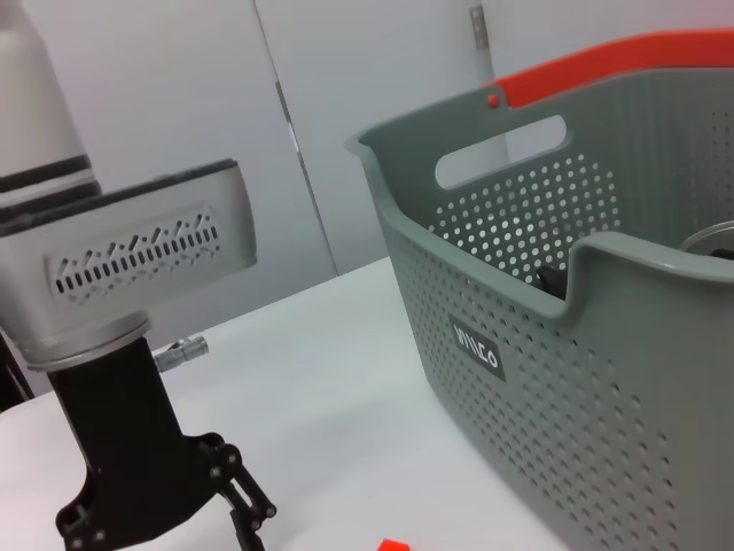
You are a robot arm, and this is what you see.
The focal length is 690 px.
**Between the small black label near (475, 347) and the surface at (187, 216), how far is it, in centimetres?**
15.6

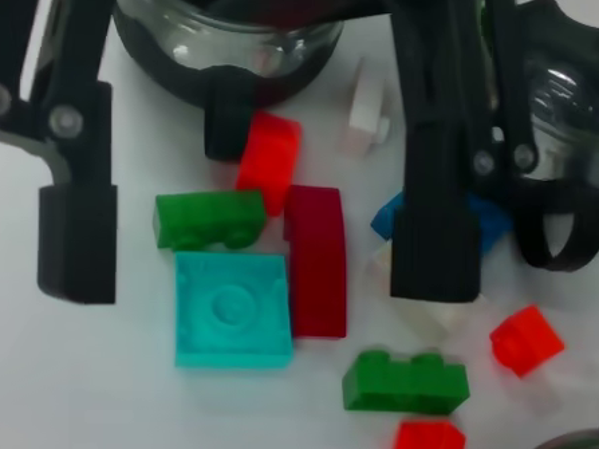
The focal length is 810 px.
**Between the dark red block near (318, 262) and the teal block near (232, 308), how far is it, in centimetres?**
3.0

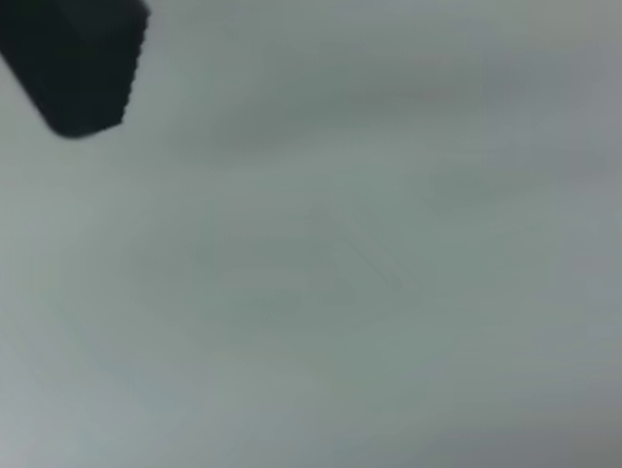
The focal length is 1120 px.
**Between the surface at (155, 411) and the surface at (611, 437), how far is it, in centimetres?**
10.3

